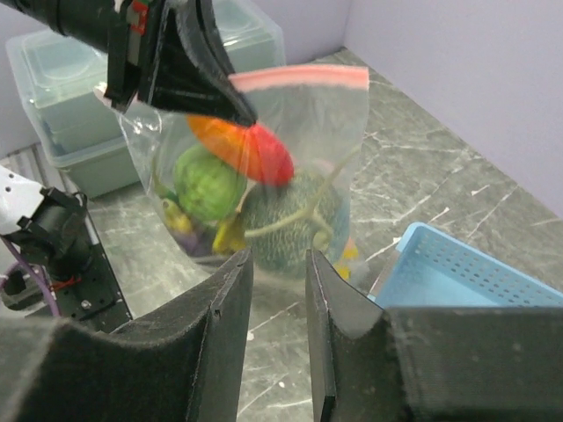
the spot at (x=551, y=89) camera range: 0.596 metres
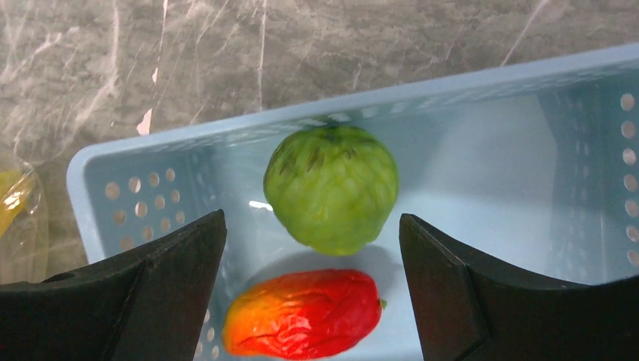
the spot at (x=94, y=257) camera range: 0.162 metres
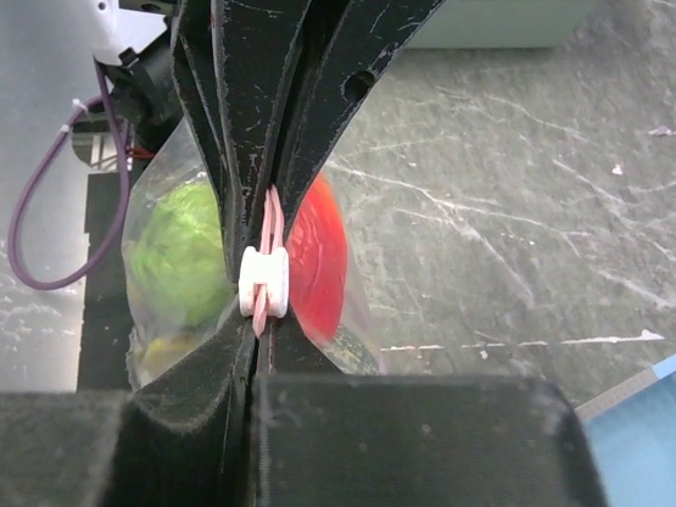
the spot at (x=479, y=213) camera range: 0.560 metres
